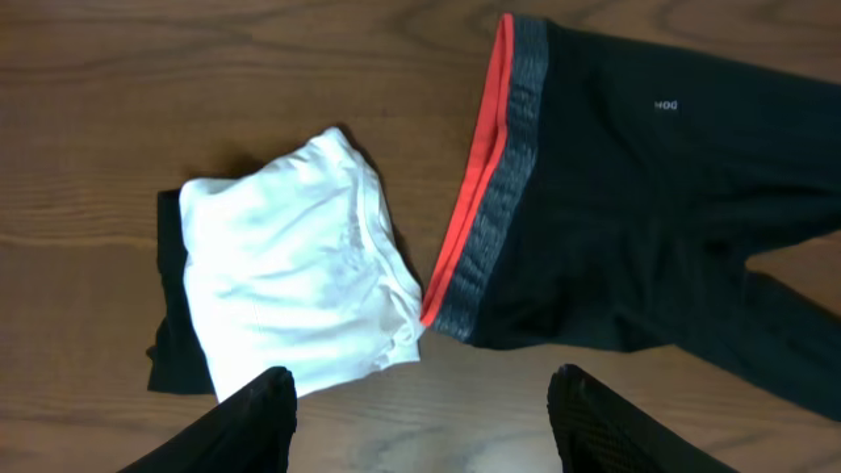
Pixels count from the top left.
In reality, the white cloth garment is 18.9 centimeters wide.
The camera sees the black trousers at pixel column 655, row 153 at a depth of 43.9 centimeters.
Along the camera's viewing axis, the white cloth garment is 38.2 centimeters out.
